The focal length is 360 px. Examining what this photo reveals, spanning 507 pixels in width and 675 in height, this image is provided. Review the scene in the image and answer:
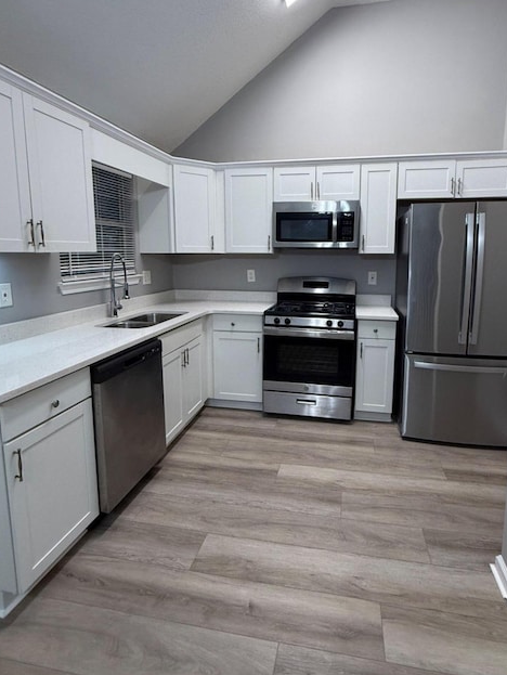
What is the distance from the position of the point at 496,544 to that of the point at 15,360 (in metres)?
2.51

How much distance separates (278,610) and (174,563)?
53 cm

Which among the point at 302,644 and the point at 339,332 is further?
the point at 339,332

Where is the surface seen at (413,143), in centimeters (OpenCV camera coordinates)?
(147, -179, 297)

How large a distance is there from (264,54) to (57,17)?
1.87 meters

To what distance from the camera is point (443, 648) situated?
1.39 m

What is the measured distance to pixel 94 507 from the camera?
1997 mm

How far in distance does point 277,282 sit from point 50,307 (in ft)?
6.41

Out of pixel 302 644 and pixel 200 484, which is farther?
pixel 200 484

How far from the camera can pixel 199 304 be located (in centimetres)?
353

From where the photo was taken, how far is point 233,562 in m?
1.82

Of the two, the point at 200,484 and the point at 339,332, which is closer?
the point at 200,484

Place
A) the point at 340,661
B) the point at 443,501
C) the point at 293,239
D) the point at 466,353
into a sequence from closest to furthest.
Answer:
the point at 340,661, the point at 443,501, the point at 466,353, the point at 293,239

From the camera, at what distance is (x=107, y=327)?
2566 millimetres

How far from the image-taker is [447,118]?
2.84 meters

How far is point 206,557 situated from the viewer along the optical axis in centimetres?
186

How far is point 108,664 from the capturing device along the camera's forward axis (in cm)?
144

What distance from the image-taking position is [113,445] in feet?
6.60

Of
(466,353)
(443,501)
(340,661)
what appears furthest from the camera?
(466,353)

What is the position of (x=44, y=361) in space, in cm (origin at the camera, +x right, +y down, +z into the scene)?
(-95, 9, 177)

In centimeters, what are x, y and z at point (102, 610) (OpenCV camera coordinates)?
(-59, 107, 164)

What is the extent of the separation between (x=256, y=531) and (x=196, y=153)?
3.32m

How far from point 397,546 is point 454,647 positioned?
1.52 feet
